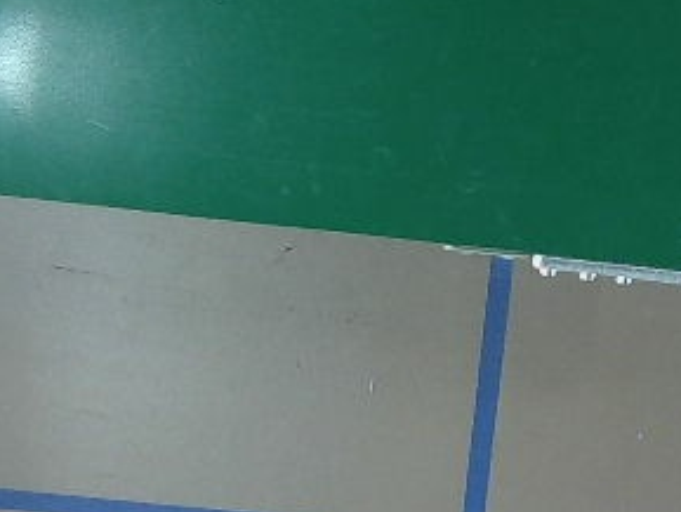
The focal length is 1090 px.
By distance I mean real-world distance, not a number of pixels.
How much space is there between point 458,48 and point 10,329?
0.244m

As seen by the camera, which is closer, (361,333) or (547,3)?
(547,3)

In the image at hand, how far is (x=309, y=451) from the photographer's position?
492 mm

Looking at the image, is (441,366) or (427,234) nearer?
(427,234)

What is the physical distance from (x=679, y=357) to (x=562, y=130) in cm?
13.9

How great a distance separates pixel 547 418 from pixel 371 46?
19.0cm

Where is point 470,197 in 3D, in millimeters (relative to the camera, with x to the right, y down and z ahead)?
(46, -21, 385)

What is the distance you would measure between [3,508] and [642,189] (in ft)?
1.062

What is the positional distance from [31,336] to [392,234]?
0.624ft

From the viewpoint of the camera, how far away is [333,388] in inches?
19.06

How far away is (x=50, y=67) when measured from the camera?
0.399 m

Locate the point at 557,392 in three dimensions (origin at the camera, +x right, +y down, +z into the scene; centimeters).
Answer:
(9.4, 6.0, 47.0)

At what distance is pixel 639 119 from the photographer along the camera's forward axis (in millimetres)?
370

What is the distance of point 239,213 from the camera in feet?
1.308

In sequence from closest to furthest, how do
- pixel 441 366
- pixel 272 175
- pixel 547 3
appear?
1. pixel 547 3
2. pixel 272 175
3. pixel 441 366

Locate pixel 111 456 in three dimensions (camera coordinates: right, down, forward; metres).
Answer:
(-0.100, 0.089, 0.507)

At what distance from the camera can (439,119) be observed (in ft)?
1.249

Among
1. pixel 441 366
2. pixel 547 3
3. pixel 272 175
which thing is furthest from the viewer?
pixel 441 366

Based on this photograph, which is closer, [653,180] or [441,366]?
[653,180]

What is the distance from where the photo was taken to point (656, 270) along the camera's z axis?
38.1 centimetres

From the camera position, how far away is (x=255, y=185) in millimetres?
396

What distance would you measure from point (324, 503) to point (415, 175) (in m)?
0.181

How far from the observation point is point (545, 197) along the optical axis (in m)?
0.381
